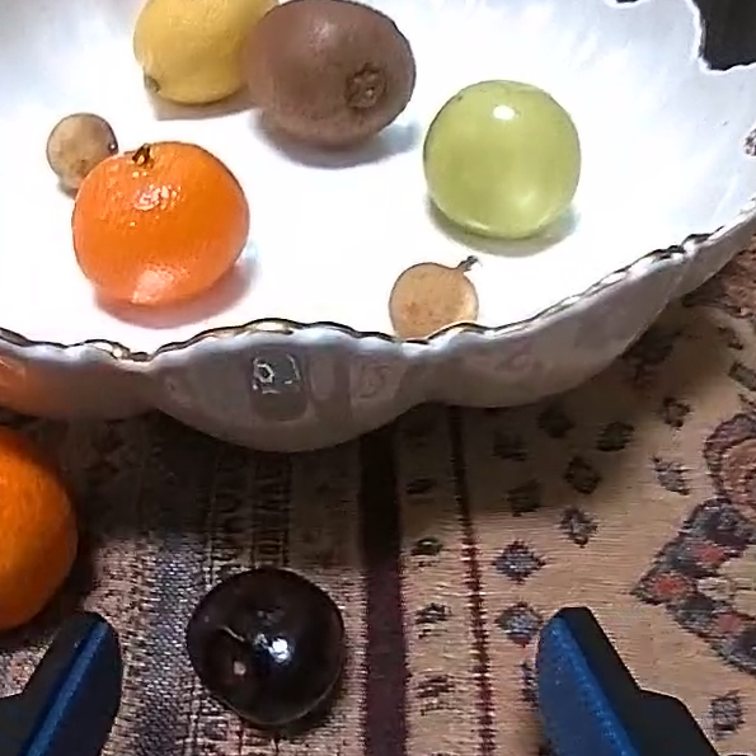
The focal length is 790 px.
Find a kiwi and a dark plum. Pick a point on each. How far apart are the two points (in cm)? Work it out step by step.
Kiwi: pixel (325, 65), depth ≈ 23.1 cm
Dark plum: pixel (262, 632), depth ≈ 13.2 cm
Difference across the image ≈ 14.8 cm
Depth difference = 23.1 − 13.2 = 9.9 cm
Straight-line distance = √(difference across the image² + depth difference²) = √(14.8² + 9.9²) = 17.8 cm
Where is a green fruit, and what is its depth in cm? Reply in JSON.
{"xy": [502, 156], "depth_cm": 20.6}
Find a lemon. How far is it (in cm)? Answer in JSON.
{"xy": [191, 29], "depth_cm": 25.5}
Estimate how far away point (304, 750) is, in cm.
13.7
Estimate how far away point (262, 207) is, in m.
0.244
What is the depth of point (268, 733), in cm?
14.0
